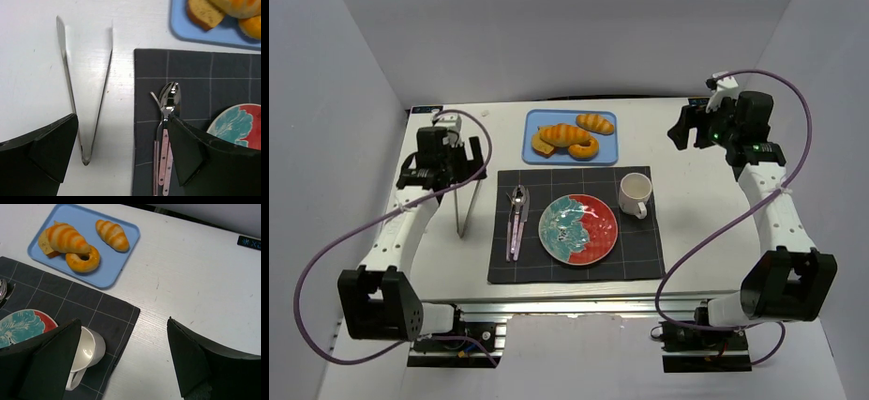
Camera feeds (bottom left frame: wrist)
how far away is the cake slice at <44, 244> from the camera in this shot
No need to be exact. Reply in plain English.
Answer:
The estimated depth of the cake slice at <44, 244> from the camera is 0.47 m.
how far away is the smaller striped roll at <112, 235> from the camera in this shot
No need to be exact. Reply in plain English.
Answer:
The estimated depth of the smaller striped roll at <112, 235> from the camera is 0.44 m.
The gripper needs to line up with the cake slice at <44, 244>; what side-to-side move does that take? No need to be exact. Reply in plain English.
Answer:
The sideways correction needed to align the end effector with the cake slice at <44, 244> is 0.25 m to the left.
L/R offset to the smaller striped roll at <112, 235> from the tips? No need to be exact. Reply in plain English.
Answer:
With respect to the gripper tips, the lateral displacement of the smaller striped roll at <112, 235> is 0.05 m to the left.
